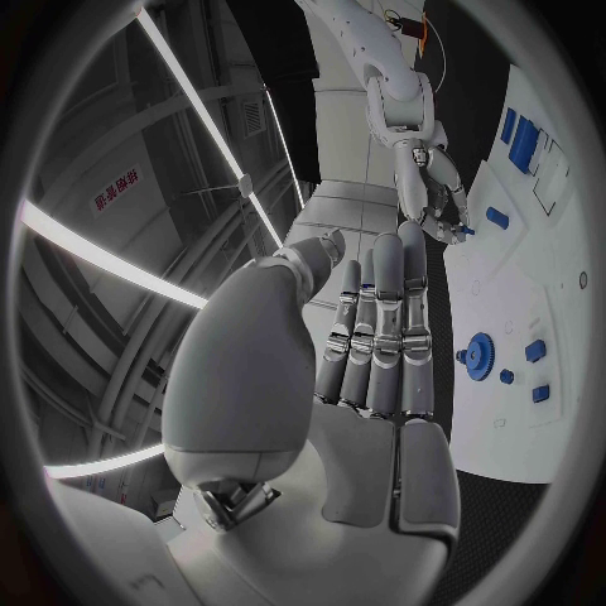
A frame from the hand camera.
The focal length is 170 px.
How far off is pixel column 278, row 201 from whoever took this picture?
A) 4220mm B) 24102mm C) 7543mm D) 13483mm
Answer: A)
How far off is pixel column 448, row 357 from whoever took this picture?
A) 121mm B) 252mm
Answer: B)
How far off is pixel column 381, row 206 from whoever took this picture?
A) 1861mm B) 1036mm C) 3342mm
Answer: A)
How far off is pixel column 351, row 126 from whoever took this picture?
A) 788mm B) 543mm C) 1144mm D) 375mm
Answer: C)
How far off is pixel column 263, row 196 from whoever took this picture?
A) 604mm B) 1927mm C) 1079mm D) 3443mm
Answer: D)
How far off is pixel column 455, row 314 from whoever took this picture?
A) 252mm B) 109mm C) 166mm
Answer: A)
